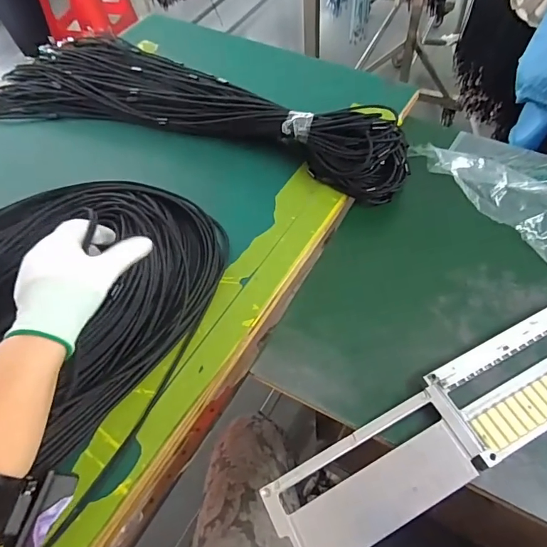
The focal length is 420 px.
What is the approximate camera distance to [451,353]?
44.3cm

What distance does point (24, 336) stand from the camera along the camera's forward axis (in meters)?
0.341

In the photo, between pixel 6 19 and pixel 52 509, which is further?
pixel 6 19

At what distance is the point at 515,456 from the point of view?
39.0 cm

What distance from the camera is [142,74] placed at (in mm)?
715

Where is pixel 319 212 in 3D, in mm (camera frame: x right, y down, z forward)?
(63, -82, 567)

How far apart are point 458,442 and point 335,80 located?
763 mm

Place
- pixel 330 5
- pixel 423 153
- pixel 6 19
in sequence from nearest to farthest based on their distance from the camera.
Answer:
pixel 423 153, pixel 330 5, pixel 6 19

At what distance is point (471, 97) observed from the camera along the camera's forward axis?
51.68 inches

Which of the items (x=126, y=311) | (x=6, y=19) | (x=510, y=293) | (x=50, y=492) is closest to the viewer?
(x=50, y=492)

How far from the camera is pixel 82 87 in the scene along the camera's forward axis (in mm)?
714

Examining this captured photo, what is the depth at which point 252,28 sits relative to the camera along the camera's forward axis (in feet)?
8.077

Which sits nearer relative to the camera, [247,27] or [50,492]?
[50,492]

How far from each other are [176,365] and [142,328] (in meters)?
0.052

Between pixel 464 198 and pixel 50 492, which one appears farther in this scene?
pixel 464 198

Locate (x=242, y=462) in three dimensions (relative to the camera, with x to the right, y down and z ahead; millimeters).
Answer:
(-42, 264, 590)

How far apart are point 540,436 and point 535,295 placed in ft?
0.546

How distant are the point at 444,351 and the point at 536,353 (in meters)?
0.102

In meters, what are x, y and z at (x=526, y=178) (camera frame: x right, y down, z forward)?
(0.348, -0.131, 0.561)

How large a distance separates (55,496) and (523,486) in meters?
0.403

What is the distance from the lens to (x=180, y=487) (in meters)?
1.060

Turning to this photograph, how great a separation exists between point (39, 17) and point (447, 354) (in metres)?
2.518

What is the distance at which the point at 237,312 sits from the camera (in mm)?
489
